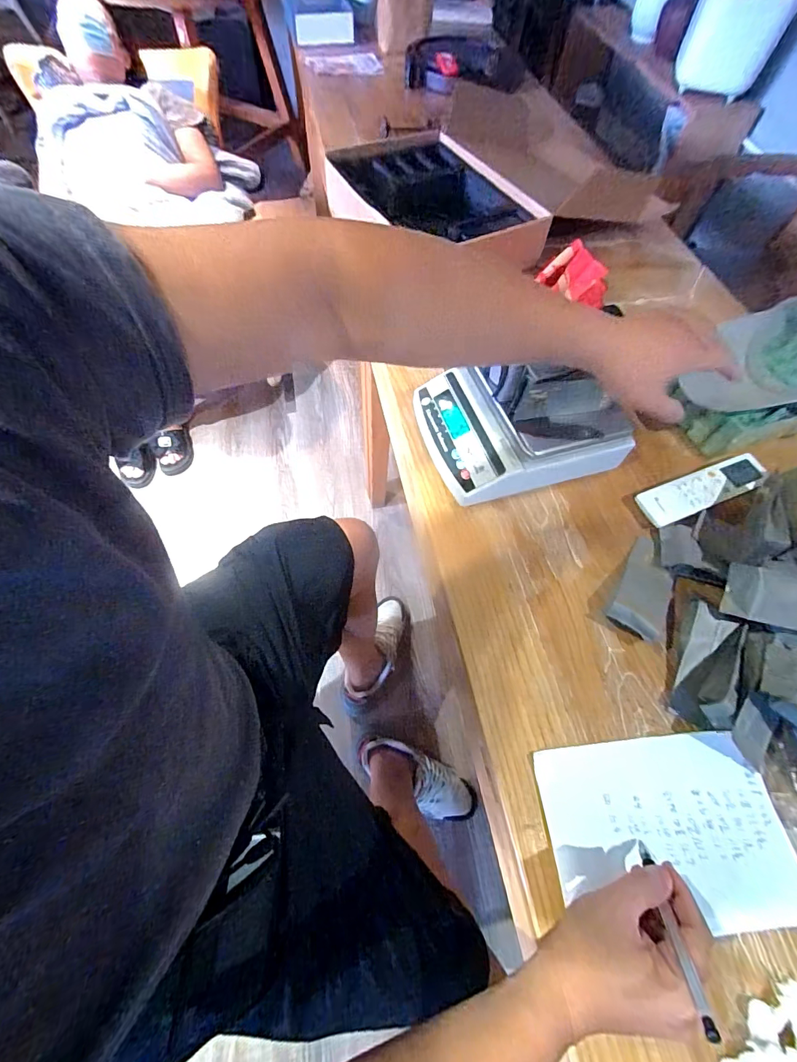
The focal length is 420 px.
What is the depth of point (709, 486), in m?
0.54
